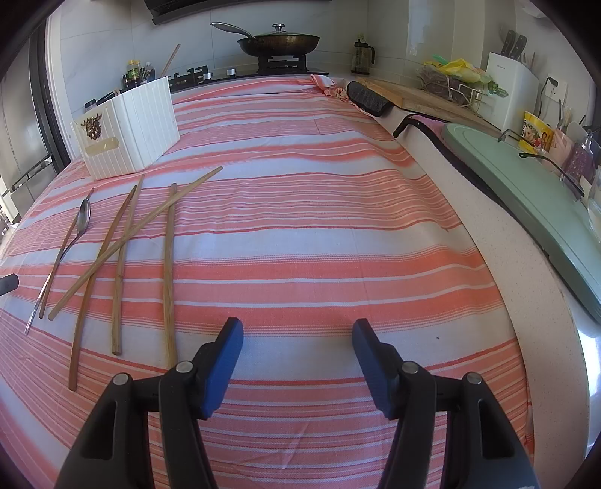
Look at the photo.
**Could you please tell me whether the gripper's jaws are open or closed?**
The gripper's jaws are open, with a gap between them.

**Tell me how far into the scene the white ribbed utensil holder near 127,127 sits, measured from the camera. Report lengths in cm.**
20.6 cm

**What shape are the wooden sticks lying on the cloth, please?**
Long, thin and straight

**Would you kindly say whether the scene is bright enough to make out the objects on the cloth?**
Yes, the scene is bright enough to see the objects on the cloth clearly.

**Answer this for the image: the spot at pixel 351,262 closer to the camera than the spot at pixel 286,78?**
yes

